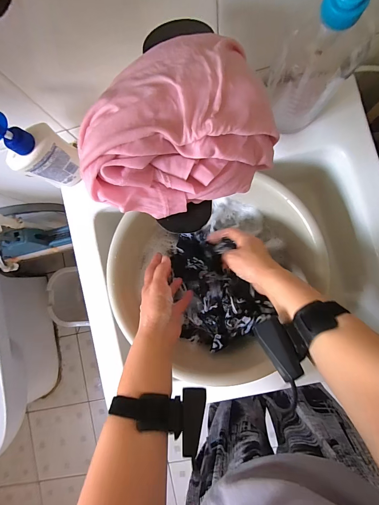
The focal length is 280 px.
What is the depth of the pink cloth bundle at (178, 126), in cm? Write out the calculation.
Edges: (78, 133), (278, 133)
True span ≈ 14.6 cm
Apparent span = 278 − 78 = 200 px
Distance = focal length × true span ÷ apparent span = 280 × 14.6 ÷ 200 = 20.4 cm
